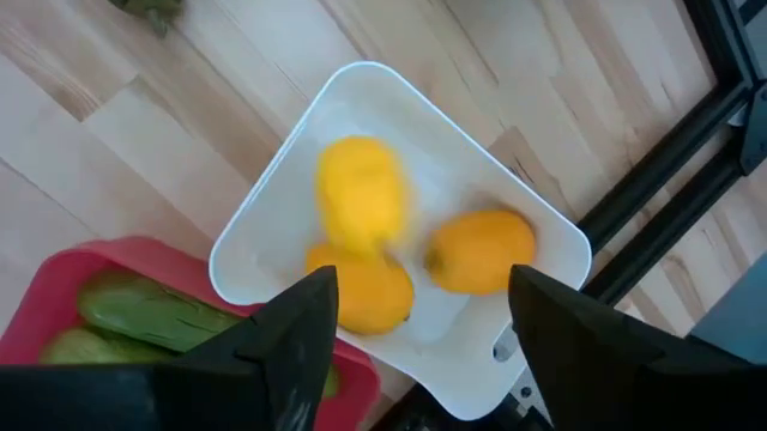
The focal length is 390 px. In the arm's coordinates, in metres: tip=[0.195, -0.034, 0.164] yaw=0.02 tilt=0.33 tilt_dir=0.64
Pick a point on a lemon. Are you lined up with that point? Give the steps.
Lemon: at (361, 195)
Going straight down, the gripper lands at: (339, 204)
Error right in the image ≈ 0.000 m
Error up in the image ≈ 0.014 m
Image right, in the arm's axes = (cos(yaw), sin(yaw)) = (cos(0.02), sin(0.02)) = (1.000, 0.020)
Image up, in the arm's axes = (-sin(yaw), cos(yaw)) = (-0.020, 1.000)
Move = error right × image right + error up × image up = 0.000 × (1.000, 0.020) + 0.014 × (-0.020, 1.000) = (0.000, 0.014) m
Target = tip + move = (0.195, -0.034) + (0.000, 0.014) = (0.195, -0.020) m
Length of the move = √(0.000² + 0.014²) = 0.014 m
Lined up (within 0.02 m)? 0.014 < 0.02, so yes
